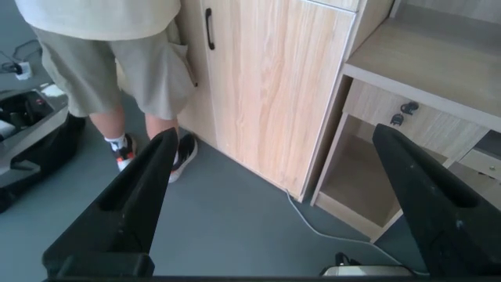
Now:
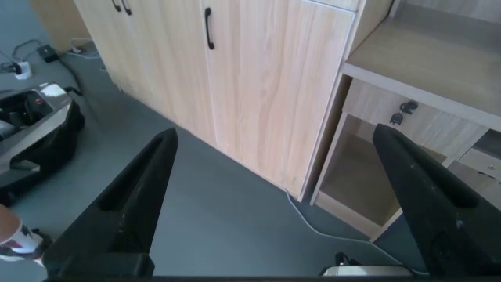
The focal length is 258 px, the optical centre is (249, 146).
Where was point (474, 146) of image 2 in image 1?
[475, 147]
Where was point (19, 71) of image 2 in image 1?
[19, 71]
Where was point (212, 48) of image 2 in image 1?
[212, 48]
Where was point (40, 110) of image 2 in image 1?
[40, 110]
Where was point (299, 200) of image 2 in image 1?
[299, 200]
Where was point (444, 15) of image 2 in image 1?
[444, 16]
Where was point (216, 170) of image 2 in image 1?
[216, 170]
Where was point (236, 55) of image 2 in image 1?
[237, 55]
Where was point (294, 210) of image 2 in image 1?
[295, 211]
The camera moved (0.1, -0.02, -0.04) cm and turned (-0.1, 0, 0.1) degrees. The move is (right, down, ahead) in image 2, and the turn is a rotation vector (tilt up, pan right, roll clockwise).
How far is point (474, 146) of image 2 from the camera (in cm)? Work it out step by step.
Same point in image 1: (475, 147)
Lens distortion: small
With the camera's turn undone = (475, 147) rotated by (0.1, 0, -0.1) degrees = (475, 146)
Shift in x = 475 − 474 = 1 px, too small to triangulate
Estimated depth ≈ 54.6 cm
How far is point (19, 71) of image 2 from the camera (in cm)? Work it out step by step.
Same point in image 1: (19, 71)
Lens distortion: small
With the camera's turn undone = (19, 71) rotated by (0.1, 0, -0.1) degrees = (19, 71)
Shift in x = 19 − 19 = 0 px, too small to triangulate
Estimated depth ≈ 140.2 cm
